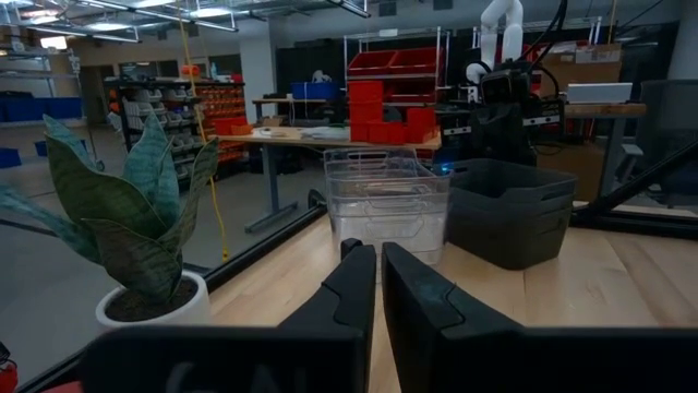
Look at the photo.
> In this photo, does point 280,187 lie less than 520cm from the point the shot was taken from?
yes
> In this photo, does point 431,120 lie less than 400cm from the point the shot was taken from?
yes
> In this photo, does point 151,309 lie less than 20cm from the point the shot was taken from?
no
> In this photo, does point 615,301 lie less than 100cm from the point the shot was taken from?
yes
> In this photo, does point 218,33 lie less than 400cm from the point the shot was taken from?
no
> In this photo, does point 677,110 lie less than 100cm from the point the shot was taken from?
no
